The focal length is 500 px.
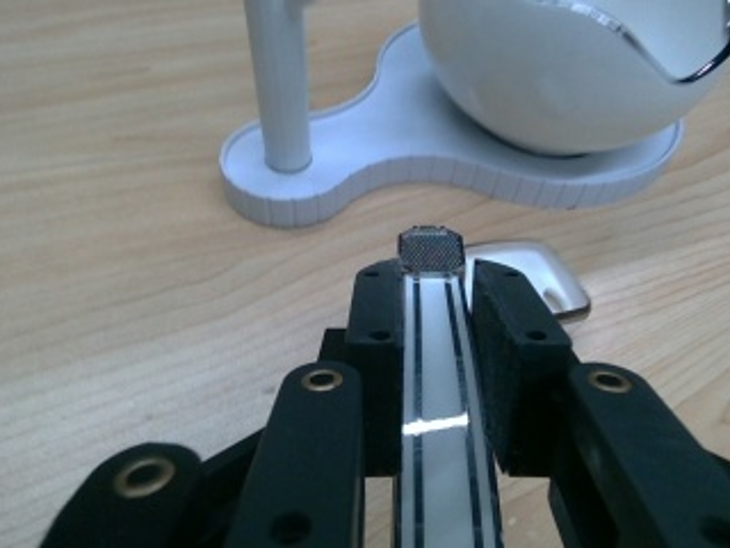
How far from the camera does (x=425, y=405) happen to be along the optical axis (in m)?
0.086

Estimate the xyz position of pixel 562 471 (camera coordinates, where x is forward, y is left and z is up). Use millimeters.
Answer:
(71, -29, -29)

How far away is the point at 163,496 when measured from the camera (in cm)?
5.4

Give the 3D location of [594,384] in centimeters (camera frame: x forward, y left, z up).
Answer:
(6.8, -3.2, -1.6)

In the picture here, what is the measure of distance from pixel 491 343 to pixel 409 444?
0.022m

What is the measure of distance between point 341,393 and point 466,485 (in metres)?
0.025

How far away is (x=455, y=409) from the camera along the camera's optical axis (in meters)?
0.084

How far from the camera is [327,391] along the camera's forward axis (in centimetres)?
6.7

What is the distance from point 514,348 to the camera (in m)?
0.075

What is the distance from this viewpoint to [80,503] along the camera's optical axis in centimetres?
5.3

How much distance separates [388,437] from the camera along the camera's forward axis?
80 mm

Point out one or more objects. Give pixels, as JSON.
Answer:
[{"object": "case", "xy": [541, 279]}]

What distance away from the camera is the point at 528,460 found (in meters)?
0.078
